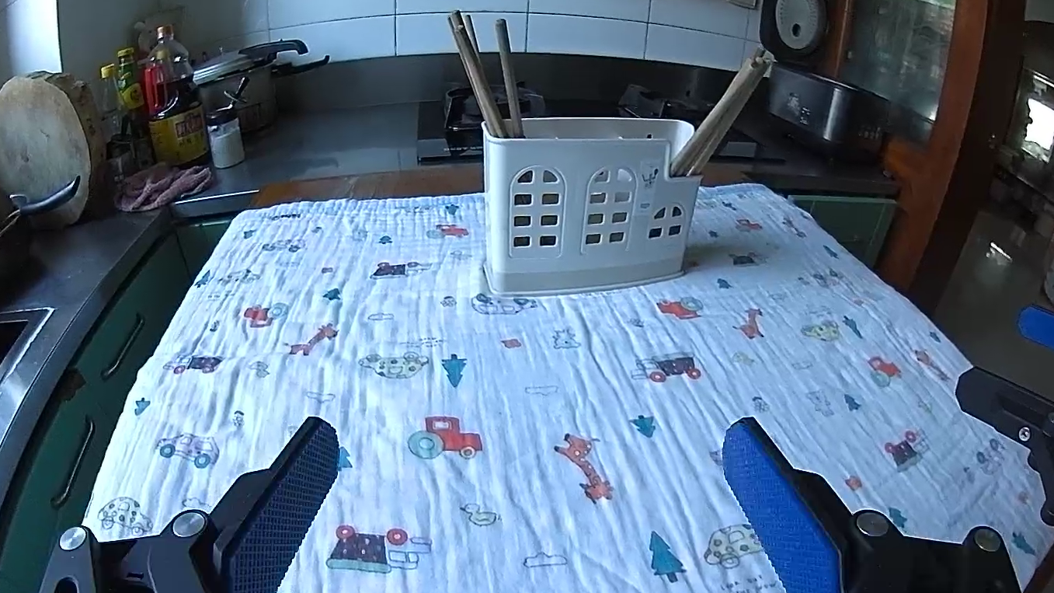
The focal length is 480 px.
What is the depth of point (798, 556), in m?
0.069
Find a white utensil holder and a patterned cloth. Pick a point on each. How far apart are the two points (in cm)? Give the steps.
White utensil holder: at (584, 200), depth ≈ 38.8 cm
Patterned cloth: at (532, 586), depth ≈ 21.3 cm
Gap across the image ≈ 23.0 cm
Depth gap = 38.8 - 21.3 = 17.5 cm
Straight-line distance = sqrt(gap across the image^2 + depth gap^2) = sqrt(23.0^2 + 17.5^2) = 28.9 cm
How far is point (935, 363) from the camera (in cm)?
35.4
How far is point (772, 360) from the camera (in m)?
0.361
